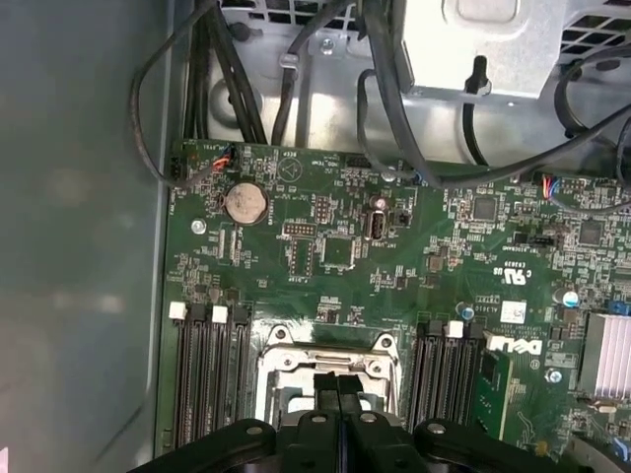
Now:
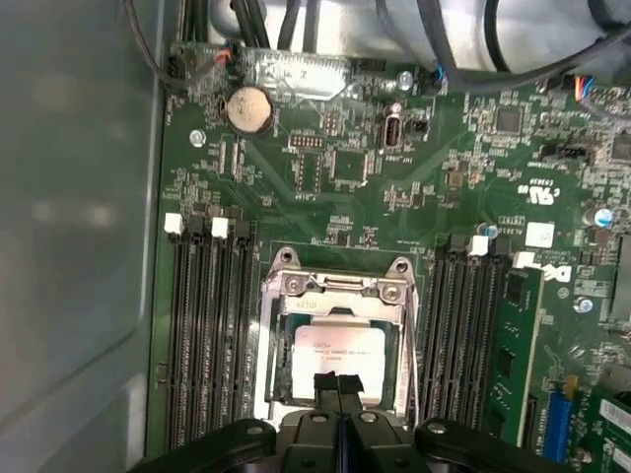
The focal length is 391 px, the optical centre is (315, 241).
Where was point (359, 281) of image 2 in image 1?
[347, 357]
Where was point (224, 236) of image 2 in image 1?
[223, 322]
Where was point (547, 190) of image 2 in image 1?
[520, 272]
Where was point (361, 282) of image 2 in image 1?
[348, 357]
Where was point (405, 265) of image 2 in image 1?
[389, 340]
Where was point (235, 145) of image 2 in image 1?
[233, 232]
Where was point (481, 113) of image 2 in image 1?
[459, 202]
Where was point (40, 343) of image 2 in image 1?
[63, 452]
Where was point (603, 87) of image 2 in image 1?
[571, 177]
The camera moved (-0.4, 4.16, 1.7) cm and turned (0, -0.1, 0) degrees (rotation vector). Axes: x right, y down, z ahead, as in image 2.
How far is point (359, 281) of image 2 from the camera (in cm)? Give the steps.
In image 1: (347, 357)
Lens distortion: small
Corrected for the turn = (347, 357) rotated by (0, 0.1, 0) degrees = (348, 357)
Parallax in y = 357 − 281 = 76 px
Pixels from centre = 357 − 241 = 116 px
Depth = (focal length × move down − pixels from centre × move ahead) ÷ parallax = (391 × 4.16 − 116 × 1.7) ÷ 76 = (1626.56 − 197.2) ÷ 76 = 1429.36 ÷ 76 = 18.8 cm
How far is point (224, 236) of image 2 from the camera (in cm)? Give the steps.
In image 1: (223, 322)
Lens distortion: small
Corrected for the turn = (223, 322) rotated by (0, 0.1, 0) degrees = (224, 322)
Parallax in y = 322 − 236 = 86 px
Pixels from centre = 322 − 241 = 81 px
Depth = (focal length × move down − pixels from centre × move ahead) ÷ parallax = (391 × 4.16 − 81 × 1.7) ÷ 86 = (1626.56 − 137.7) ÷ 86 = 1488.86 ÷ 86 = 17.3 cm
